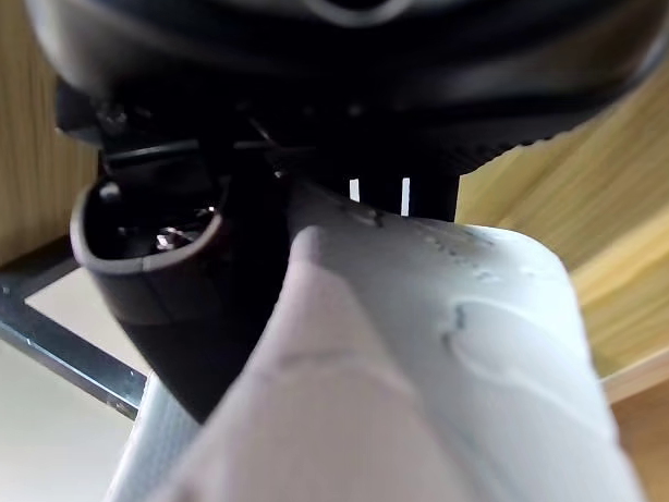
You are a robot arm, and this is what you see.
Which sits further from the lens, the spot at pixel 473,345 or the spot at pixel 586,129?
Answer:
The spot at pixel 586,129.
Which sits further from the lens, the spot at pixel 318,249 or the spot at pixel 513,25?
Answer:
The spot at pixel 318,249.
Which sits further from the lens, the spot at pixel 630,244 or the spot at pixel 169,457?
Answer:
The spot at pixel 630,244.
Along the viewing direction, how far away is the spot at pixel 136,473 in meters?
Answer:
0.065 meters.
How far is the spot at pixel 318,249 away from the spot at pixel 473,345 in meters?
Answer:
0.034 meters.
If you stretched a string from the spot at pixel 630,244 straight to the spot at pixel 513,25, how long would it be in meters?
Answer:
0.205 meters.
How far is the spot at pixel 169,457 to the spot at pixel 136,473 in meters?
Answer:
0.007 meters.
